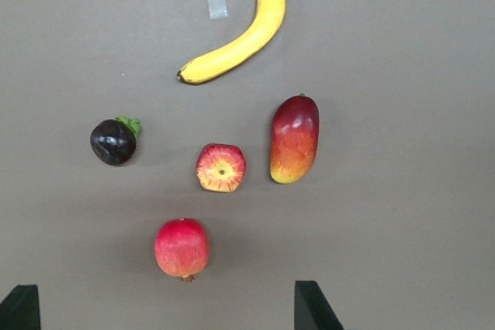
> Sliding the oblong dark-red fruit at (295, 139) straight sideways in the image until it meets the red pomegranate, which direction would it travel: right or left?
left
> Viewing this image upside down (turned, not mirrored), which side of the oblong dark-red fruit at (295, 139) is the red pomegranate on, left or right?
right
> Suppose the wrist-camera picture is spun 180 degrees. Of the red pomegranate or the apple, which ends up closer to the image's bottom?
the apple
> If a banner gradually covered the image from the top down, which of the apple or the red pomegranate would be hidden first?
the apple
